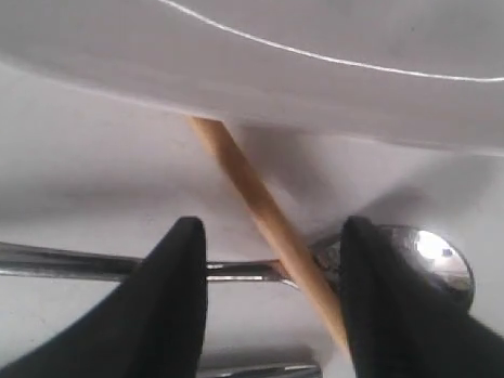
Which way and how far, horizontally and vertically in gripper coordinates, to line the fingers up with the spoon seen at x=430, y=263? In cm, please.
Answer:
right 4.6 centimeters; down 2.3 centimeters
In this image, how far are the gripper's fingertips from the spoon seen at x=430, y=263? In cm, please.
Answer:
5.9 centimeters
